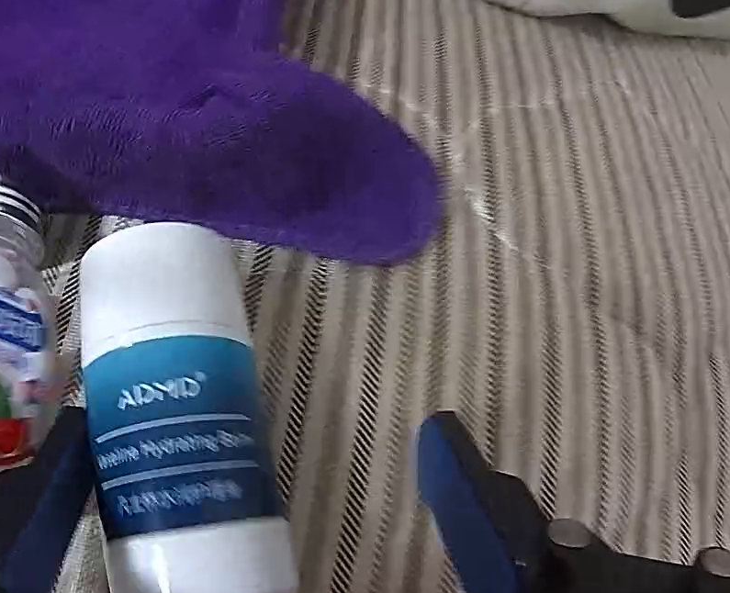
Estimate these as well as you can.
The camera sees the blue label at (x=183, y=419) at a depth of 9.3 cm.
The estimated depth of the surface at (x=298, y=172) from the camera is 12.7 cm.
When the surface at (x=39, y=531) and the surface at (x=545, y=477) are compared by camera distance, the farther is the surface at (x=545, y=477).
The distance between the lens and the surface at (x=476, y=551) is 8.5 cm.
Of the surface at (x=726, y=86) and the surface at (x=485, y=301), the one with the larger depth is the surface at (x=726, y=86).
